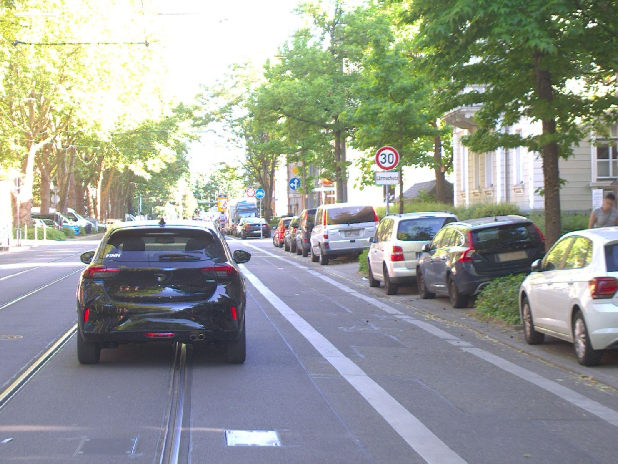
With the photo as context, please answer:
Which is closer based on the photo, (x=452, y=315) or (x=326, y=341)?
(x=326, y=341)

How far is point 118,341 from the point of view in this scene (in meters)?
13.5

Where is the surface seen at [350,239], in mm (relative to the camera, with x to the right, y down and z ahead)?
(1272, 241, 43999)

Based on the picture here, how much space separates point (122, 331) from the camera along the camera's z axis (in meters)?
13.5

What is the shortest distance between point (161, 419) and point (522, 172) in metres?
39.4

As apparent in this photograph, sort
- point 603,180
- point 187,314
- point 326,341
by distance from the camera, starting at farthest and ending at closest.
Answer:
1. point 603,180
2. point 326,341
3. point 187,314

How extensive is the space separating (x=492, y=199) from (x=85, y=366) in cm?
4002

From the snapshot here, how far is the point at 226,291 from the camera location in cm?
1363

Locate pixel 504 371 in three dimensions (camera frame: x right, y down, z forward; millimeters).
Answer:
(2043, 1441, 14944)

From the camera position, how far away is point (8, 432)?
10013 mm

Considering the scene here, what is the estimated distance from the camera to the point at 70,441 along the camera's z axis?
9.59m

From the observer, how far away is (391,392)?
12.6 meters

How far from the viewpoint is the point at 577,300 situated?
15742mm

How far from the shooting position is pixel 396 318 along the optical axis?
2218cm

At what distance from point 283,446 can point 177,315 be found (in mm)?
4170

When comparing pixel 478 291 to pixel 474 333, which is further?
pixel 478 291

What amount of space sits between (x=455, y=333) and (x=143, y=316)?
7408mm

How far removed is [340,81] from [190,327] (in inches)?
1449

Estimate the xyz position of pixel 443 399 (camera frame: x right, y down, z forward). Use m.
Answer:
(1.16, 1.43, 12.30)

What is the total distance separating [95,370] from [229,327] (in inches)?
57.0

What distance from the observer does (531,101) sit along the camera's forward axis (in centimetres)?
2056

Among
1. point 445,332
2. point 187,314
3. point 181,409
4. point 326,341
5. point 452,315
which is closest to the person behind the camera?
point 181,409
